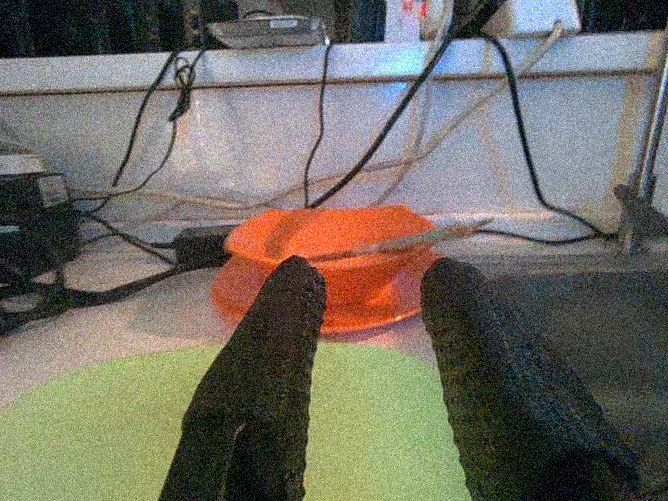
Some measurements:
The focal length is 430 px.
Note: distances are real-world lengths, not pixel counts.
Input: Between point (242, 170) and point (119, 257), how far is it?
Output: It comes to 18.4cm.
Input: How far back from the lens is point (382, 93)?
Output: The camera is 49.1cm from point (382, 93).
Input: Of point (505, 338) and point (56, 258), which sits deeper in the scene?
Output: Point (56, 258) is further away.
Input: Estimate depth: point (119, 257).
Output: The depth is 51.9cm.
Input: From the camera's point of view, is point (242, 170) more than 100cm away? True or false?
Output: False
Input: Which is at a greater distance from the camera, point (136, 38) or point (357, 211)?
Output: Point (136, 38), it's more distant.
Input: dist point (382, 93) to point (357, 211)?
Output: It's about 14.6cm.
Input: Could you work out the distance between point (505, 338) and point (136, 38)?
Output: It comes to 62.8cm.
